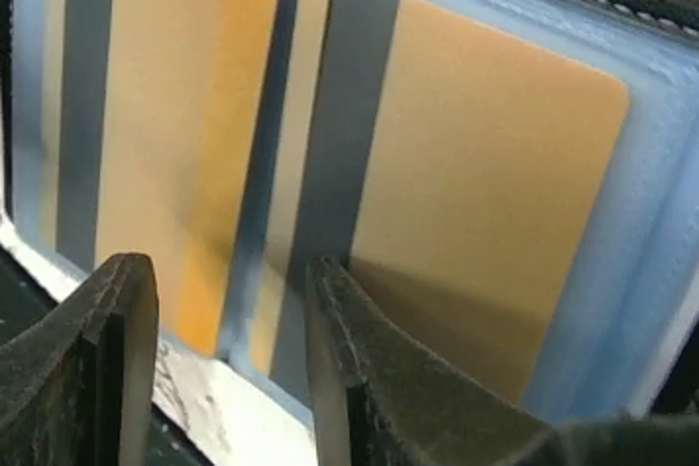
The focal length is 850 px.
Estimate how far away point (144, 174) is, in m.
0.171
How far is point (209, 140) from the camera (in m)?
0.156
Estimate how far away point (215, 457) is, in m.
0.206
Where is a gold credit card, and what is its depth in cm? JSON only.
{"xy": [446, 136], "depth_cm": 12.5}
